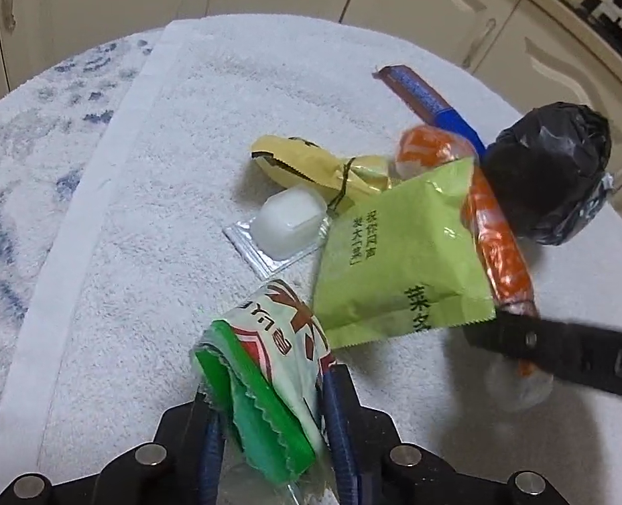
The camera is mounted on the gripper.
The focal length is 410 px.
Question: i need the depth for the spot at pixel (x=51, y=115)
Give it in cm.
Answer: 19.4 cm, roughly.

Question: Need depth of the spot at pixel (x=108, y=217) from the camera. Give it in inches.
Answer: Roughly 6.7 in.

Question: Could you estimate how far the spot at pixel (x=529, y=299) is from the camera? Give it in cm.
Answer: About 17.3 cm.

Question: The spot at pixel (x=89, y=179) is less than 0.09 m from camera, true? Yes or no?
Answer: No.

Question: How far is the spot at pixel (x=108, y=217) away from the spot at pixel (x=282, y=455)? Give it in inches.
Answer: I'd say 5.2 in.

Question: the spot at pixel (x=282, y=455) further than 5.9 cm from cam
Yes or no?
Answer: Yes.

